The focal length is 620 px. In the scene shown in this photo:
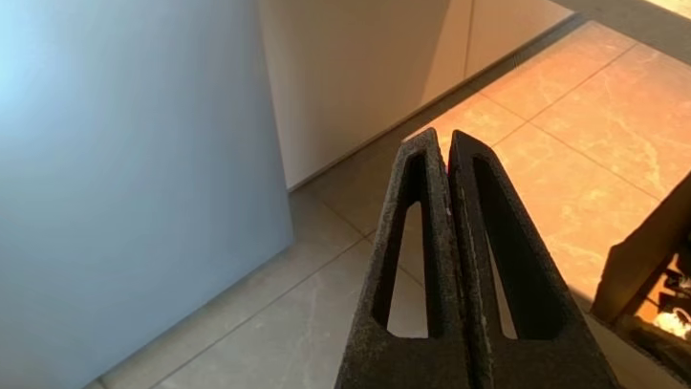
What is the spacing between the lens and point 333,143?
4.445ft

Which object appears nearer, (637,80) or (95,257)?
(95,257)

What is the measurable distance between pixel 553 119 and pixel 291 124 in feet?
2.383

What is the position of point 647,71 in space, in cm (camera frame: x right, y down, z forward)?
(85.3, -34.9, 165.9)

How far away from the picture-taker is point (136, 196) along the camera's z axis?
979 millimetres

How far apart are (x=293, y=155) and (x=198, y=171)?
0.959 ft

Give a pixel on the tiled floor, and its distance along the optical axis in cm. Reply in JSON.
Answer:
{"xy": [257, 360], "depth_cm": 117.8}

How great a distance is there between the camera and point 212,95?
96.7 cm

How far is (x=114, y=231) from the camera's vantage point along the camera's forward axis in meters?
0.990

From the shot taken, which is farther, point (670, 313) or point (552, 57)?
point (552, 57)

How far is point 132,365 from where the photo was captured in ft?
3.911

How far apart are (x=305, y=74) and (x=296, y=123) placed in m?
0.110

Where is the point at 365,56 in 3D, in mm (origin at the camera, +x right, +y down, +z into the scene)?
(43, -286, 1266)

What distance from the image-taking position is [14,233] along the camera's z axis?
874 millimetres

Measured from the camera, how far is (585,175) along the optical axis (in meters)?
1.417

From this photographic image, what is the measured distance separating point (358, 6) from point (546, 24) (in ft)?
2.434

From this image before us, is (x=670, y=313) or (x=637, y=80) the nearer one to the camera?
(x=670, y=313)

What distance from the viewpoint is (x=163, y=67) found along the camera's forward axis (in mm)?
885
